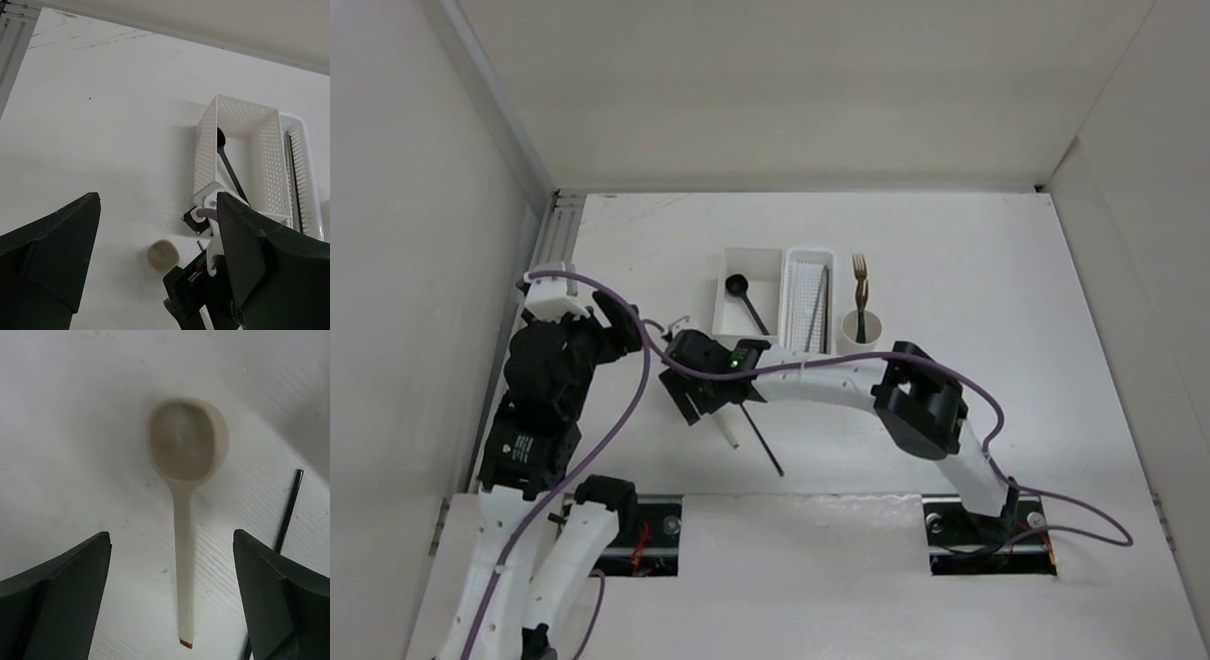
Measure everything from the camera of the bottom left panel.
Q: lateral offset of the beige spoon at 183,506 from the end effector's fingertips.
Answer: 0.3 in right
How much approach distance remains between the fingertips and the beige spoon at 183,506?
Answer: approximately 1.4 in
